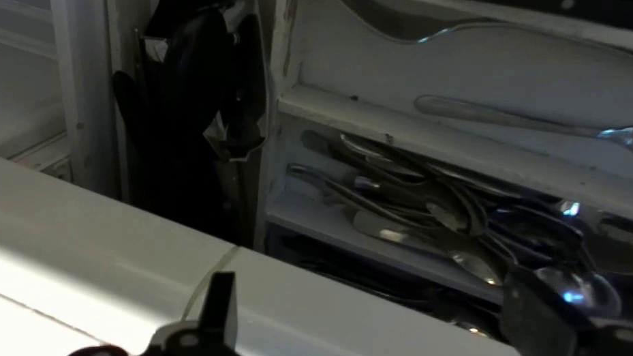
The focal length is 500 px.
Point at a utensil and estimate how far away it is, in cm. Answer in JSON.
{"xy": [630, 247], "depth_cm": 27.0}
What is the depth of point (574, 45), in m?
0.261
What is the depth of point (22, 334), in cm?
26.6
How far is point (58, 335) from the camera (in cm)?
25.3
